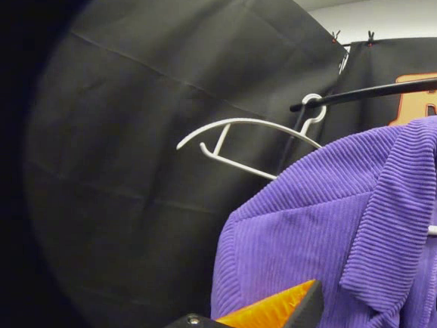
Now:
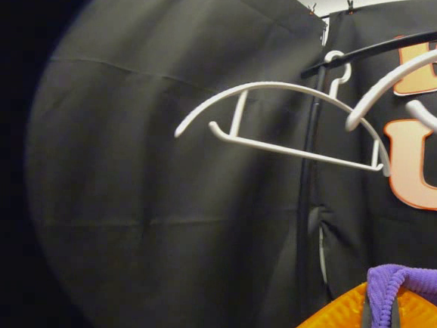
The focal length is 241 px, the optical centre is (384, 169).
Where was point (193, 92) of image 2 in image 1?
[211, 102]
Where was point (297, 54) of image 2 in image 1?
[312, 80]
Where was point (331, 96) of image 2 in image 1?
[302, 134]
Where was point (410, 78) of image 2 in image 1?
[405, 116]
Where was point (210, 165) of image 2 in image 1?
[214, 166]
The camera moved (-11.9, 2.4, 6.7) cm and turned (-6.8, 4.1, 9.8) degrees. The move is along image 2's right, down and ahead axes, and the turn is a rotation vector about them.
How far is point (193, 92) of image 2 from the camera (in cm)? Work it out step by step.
In image 1: (211, 102)
Lens distortion: too large to triangulate
Depth by eye ≈ 44.4 cm
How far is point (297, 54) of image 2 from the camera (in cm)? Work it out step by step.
In image 1: (312, 80)
Lens distortion: too large to triangulate
Depth by eye ≈ 81.1 cm
